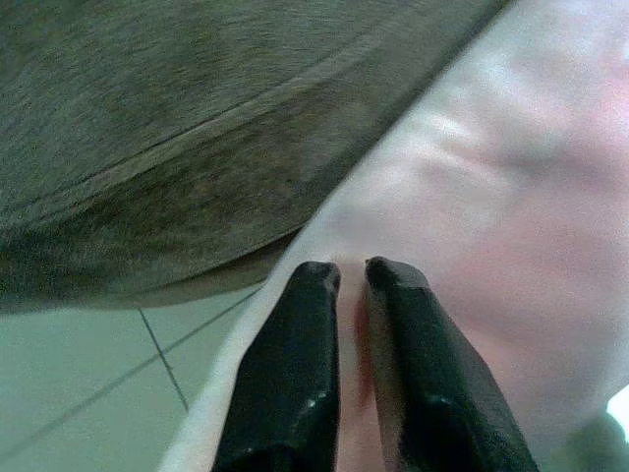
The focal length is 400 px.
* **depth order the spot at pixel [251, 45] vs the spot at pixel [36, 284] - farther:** The spot at pixel [36, 284].
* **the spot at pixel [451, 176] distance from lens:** 12cm.
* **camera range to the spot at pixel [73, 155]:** 11cm.
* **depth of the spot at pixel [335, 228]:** 12cm.
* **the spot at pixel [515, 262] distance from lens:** 11cm.
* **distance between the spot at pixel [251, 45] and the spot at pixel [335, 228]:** 6cm.
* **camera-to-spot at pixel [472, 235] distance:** 11cm.
